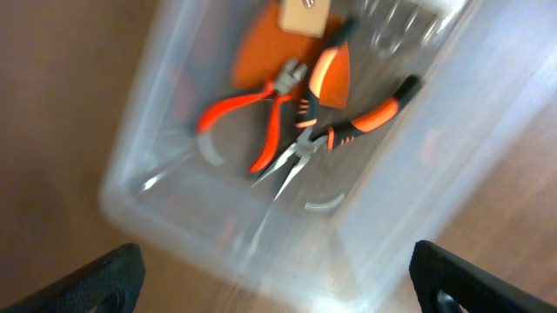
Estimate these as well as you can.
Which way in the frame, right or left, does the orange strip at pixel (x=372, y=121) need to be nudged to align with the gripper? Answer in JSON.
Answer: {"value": "left"}
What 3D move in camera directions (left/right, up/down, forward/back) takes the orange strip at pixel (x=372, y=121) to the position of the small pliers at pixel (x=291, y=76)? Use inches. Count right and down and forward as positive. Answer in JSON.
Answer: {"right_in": -2.5, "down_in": -1.3, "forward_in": -0.2}
